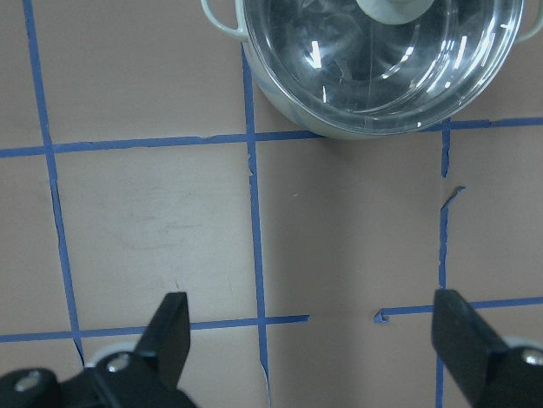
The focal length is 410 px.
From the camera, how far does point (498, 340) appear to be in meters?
0.109

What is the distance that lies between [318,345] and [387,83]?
1.123 ft

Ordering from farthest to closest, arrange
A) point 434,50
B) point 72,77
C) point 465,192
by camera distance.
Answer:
point 465,192 > point 72,77 > point 434,50

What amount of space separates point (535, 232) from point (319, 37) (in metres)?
0.374

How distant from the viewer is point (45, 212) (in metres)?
0.500

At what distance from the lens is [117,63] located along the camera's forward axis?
1.551 feet

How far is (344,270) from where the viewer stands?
1.720 ft

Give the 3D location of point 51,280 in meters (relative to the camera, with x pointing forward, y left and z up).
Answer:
(0.515, 0.276, -0.096)

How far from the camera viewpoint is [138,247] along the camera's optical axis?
1.678ft

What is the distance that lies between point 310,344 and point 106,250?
0.290m

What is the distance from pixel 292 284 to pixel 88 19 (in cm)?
39.6

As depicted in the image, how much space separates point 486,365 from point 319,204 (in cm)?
40.4

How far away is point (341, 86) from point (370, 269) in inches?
9.23

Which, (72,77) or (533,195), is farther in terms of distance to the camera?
(533,195)

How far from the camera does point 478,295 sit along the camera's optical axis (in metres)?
0.536

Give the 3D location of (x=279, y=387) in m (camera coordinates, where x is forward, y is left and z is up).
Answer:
(0.551, -0.011, -0.248)

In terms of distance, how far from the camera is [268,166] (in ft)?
1.635

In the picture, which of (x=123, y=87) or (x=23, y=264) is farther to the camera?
(x=23, y=264)

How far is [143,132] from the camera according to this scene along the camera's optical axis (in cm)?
48.7

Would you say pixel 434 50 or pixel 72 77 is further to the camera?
pixel 72 77

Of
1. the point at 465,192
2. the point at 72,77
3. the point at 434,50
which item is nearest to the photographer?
the point at 434,50

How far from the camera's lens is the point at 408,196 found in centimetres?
50.9

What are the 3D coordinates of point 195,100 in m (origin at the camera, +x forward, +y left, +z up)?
(0.483, 0.089, 0.122)
